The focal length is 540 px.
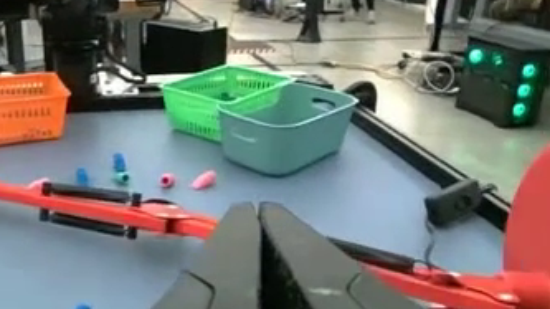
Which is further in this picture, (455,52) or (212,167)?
(455,52)

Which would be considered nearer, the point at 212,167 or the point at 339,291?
the point at 339,291

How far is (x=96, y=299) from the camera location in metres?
0.352

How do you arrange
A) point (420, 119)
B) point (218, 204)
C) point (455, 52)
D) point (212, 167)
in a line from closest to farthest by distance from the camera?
point (218, 204), point (212, 167), point (420, 119), point (455, 52)

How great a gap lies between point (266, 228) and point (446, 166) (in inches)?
20.21

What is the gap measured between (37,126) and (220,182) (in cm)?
23.2

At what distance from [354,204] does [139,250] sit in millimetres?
208

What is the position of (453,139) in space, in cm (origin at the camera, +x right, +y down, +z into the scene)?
(98.0, -8.5, 315.1)

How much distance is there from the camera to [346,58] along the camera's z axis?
462.3 centimetres

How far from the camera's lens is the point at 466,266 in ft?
1.417

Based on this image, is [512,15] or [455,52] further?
[455,52]

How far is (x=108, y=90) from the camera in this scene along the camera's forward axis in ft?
2.411

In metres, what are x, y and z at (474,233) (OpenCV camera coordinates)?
(0.166, 0.066, 0.478)

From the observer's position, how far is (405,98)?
12.610ft

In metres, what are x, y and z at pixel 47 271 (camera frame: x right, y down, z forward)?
(-0.166, 0.086, 0.372)

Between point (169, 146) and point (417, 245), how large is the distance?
0.971 feet

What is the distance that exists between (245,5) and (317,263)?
5.756m

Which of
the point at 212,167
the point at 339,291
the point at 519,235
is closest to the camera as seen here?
the point at 339,291

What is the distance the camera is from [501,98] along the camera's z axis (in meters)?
3.433

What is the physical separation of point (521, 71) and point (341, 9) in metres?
3.039

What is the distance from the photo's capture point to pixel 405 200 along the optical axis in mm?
530

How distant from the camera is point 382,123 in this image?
68.7 cm

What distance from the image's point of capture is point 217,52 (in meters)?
2.710
